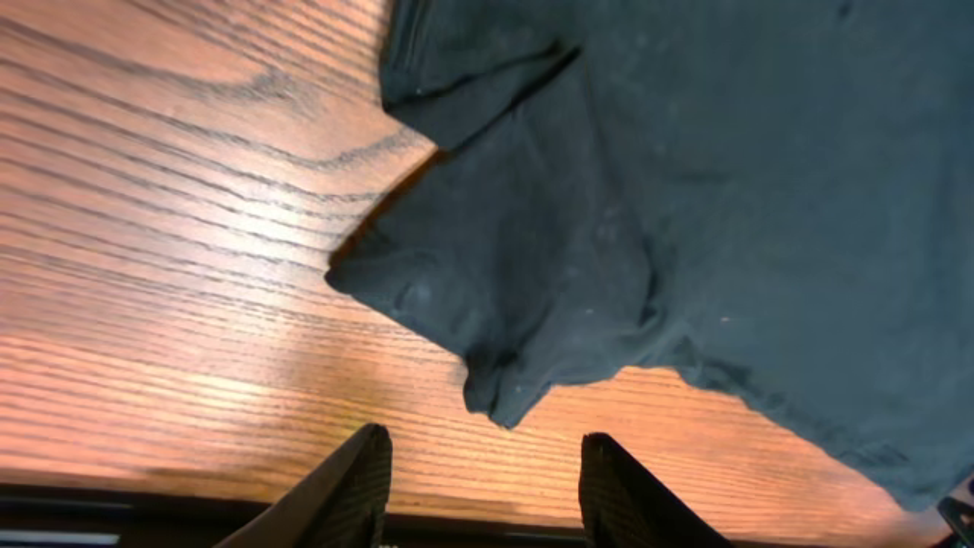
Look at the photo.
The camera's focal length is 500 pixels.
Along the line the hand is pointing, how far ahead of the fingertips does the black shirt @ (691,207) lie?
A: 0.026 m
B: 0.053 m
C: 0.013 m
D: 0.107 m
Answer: D
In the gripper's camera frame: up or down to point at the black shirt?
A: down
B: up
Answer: B
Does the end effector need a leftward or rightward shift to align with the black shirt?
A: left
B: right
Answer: B
